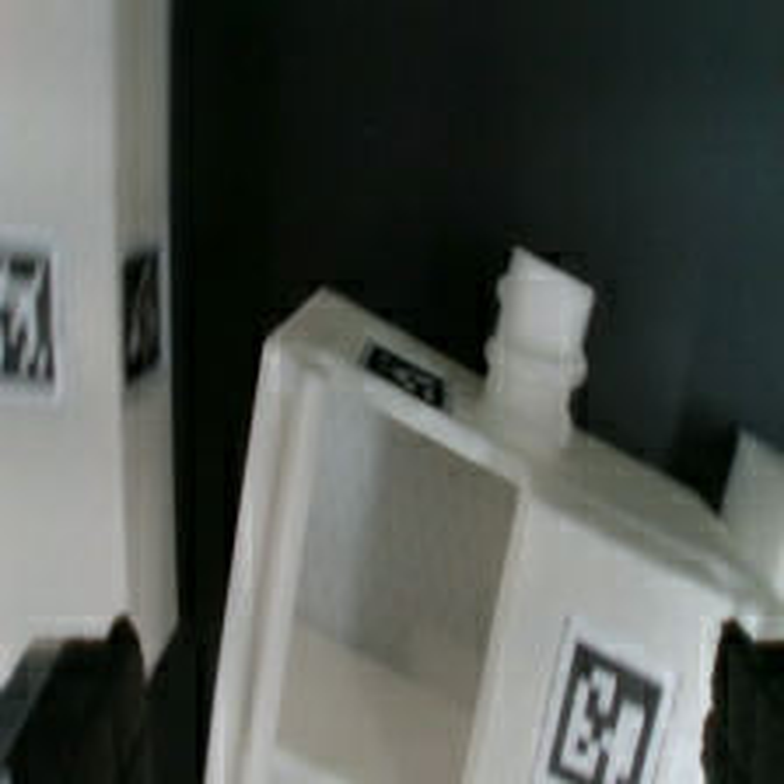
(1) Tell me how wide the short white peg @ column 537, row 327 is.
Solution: 0.9 inches
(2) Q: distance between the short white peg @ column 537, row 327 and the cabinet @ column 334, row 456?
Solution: 2.9 inches
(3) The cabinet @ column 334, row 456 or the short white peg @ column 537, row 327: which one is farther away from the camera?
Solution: the cabinet
